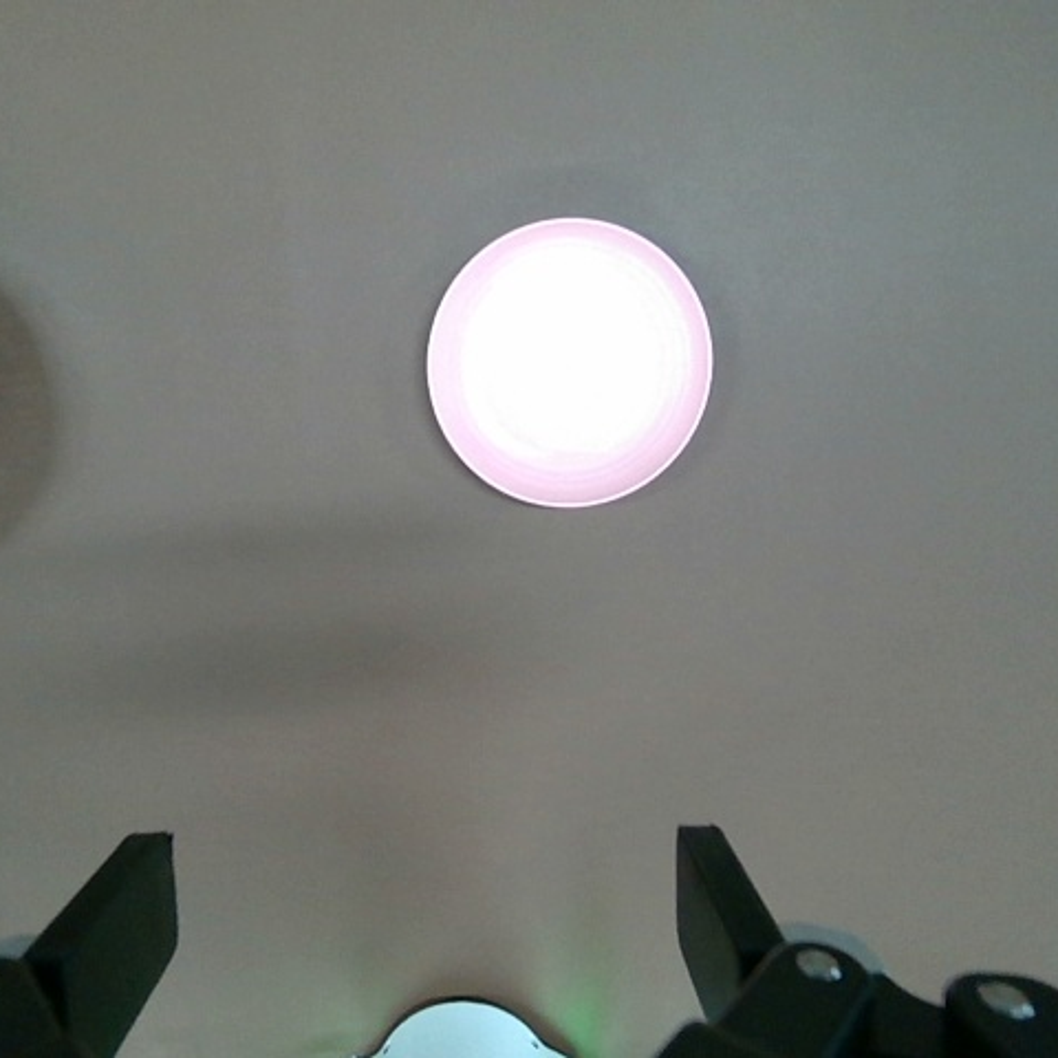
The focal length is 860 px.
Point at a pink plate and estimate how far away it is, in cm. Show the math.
Location: (569, 340)
Endpoints: (570, 219), (570, 505)
Size in the image = 505 − 219 = 286 px
Real size ≈ 19.7 cm
Distance from the camera = focal length × real size ÷ size in the image = 860 × 19.7 ÷ 286 = 59.2 cm
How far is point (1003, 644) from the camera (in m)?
0.656
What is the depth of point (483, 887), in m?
0.695
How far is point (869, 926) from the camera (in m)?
0.701
